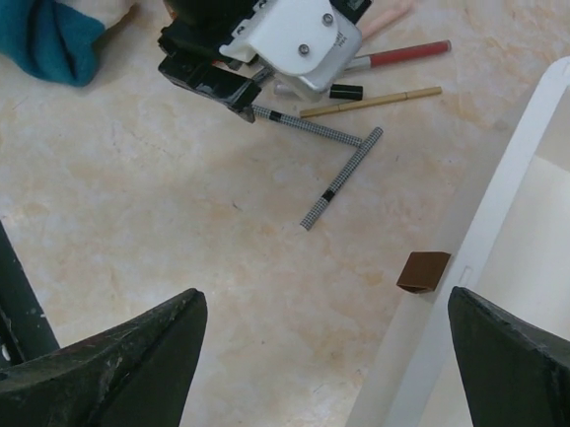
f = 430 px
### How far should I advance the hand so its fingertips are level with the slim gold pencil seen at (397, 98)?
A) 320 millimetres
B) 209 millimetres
A) 320 millimetres

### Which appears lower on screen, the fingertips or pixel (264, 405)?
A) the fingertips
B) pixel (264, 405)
B) pixel (264, 405)

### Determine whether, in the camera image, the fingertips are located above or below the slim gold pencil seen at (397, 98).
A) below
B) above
A) below

